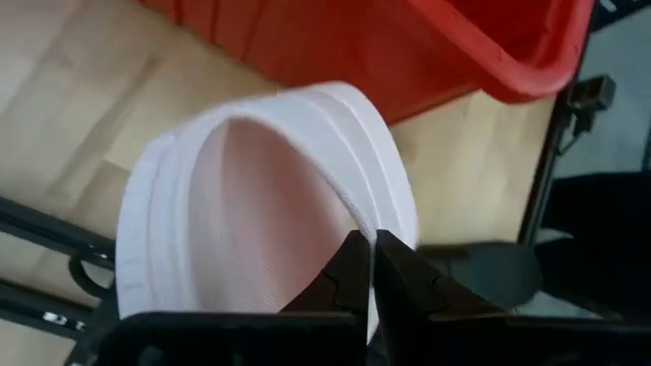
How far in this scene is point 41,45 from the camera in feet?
0.87

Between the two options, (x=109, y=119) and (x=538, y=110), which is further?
(x=538, y=110)

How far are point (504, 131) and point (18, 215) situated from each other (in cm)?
53.4

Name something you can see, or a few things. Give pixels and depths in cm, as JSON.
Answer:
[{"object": "black slide", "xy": [488, 273], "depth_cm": 38.2}]

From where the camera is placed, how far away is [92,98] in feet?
0.91

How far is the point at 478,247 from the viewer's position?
15.22 inches

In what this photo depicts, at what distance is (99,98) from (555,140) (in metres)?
0.57

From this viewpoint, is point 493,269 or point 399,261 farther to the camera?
point 493,269

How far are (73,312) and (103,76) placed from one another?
0.20 meters

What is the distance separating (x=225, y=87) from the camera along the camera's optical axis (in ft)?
1.05

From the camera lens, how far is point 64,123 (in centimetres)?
26.8

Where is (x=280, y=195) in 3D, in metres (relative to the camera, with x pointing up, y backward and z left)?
(-0.004, -0.133, 0.020)

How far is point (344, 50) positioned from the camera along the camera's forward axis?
0.23 metres

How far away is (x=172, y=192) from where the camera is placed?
0.11 metres

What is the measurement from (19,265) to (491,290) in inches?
17.76

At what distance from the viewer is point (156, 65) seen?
298mm

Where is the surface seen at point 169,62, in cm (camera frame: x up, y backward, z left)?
(11.5, -30.2, 14.7)
